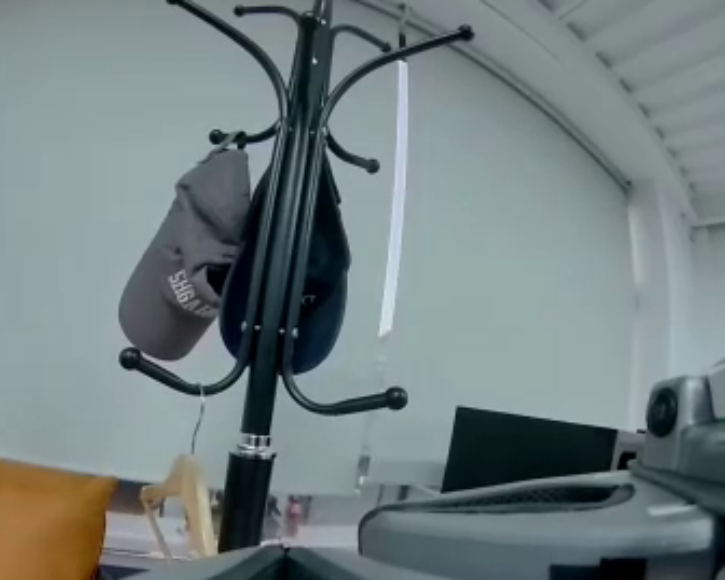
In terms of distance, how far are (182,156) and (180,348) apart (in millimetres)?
641

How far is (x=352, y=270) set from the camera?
3.019 feet

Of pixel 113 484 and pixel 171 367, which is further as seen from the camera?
pixel 171 367

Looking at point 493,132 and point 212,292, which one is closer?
point 212,292

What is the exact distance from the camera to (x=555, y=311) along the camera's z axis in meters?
1.352

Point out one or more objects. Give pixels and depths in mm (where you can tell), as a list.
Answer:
- black coat stand [279, 272]: 339 mm
- wooden clothes hanger [197, 503]

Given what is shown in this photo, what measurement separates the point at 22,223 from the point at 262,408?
32.07 inches

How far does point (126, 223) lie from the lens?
26.62 inches

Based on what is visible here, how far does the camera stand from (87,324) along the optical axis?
577 millimetres

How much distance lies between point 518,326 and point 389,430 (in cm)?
65.9

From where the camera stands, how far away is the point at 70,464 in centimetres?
46.8

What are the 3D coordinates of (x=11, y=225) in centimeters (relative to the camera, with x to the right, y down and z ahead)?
(-81.5, -23.4, 54.1)

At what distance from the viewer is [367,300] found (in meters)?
0.921

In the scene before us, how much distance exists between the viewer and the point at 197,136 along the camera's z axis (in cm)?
81.1

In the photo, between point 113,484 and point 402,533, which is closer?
point 402,533

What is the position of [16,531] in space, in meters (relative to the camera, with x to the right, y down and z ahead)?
(-0.524, 0.335, 0.223)

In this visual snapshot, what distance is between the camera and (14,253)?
530 millimetres

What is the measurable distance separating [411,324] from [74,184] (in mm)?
978
